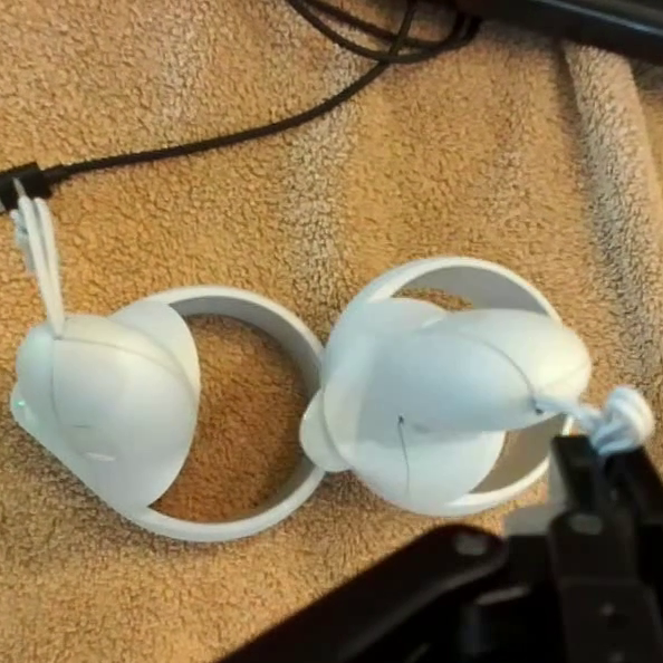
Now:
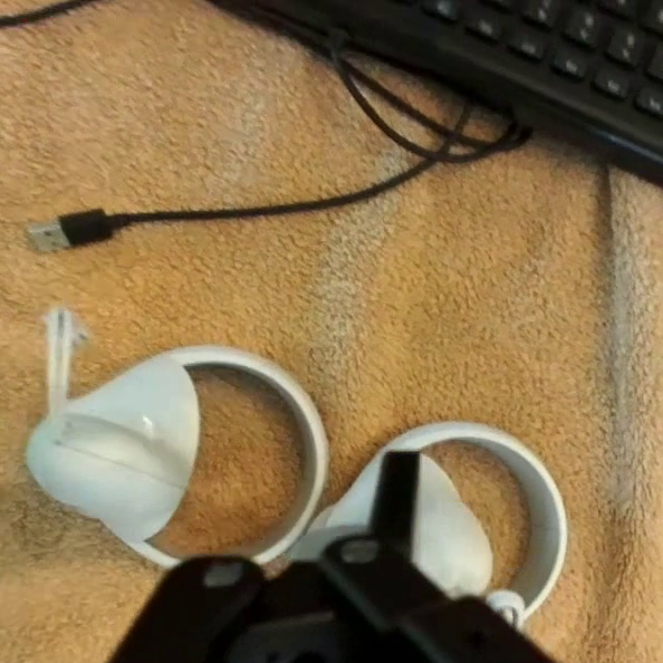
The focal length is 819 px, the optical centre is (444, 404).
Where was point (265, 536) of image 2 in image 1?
[280, 490]
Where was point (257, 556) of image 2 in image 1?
[284, 501]
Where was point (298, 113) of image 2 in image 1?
[230, 37]
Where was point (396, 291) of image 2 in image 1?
[372, 204]
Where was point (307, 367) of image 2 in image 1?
[293, 300]
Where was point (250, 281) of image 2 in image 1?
[213, 219]
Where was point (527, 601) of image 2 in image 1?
hidden
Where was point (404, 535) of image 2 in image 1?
on the gripper
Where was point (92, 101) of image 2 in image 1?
[1, 53]
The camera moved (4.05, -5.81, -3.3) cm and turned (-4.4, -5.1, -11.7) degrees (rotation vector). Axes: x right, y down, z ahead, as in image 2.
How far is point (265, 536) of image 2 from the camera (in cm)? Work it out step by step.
Match in image 1: (280, 490)
Lens distortion: small
With the camera's turn undone = (280, 490) rotated by (4.4, 5.1, 11.7) degrees = (347, 399)
Disparity in y = 399 - 536 = -137 px
Pixels from centre = 399 - 404 = -5 px
Depth = (focal length * move down - pixels from centre * move ahead) / disparity = (819 * (-5.81) - (-5) * (-3.3)) / (-137) = (-4758.39 - 16.5) / (-137) = -4774.89 / (-137) = 34.9 cm
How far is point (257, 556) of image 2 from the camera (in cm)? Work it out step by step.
Match in image 1: (284, 501)
Lens distortion: small
With the camera's turn undone = (284, 501) rotated by (4.4, 5.1, 11.7) degrees = (349, 411)
Disparity in y = 411 - 556 = -145 px
Pixels from centre = 411 - 404 = 7 px
Depth = (focal length * move down - pixels from centre * move ahead) / disparity = (819 * (-5.81) - 7 * (-3.3)) / (-145) = (-4758.39 - (-23.1)) / (-145) = -4735.29 / (-145) = 32.7 cm
